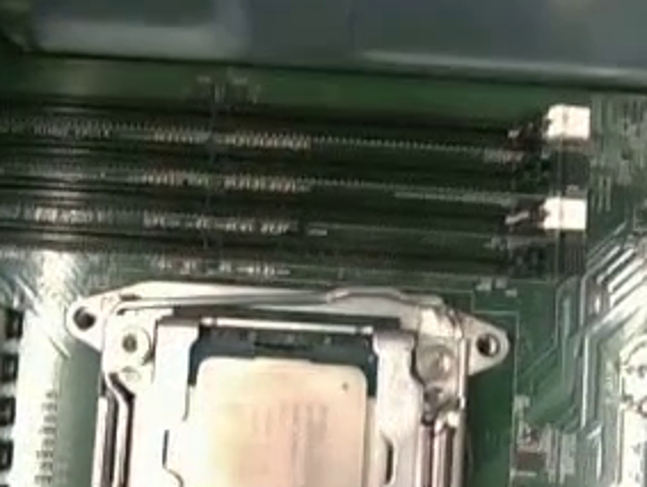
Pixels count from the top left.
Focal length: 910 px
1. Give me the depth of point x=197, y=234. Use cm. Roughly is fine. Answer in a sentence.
Relative to the camera, point x=197, y=234 sits at a depth of 21 centimeters.
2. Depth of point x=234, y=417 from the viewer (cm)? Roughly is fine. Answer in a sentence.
The z-distance from the camera to point x=234, y=417 is 20 centimeters.
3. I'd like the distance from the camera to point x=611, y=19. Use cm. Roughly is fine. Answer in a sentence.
Looking through the camera, point x=611, y=19 is about 19 centimeters away.
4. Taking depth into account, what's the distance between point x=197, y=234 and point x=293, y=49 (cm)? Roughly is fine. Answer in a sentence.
Point x=293, y=49 lies at a distance from point x=197, y=234 of about 5 centimeters.
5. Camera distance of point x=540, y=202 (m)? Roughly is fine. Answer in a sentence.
Relative to the camera, point x=540, y=202 sits at a depth of 0.20 meters.
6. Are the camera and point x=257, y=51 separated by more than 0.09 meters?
Yes.
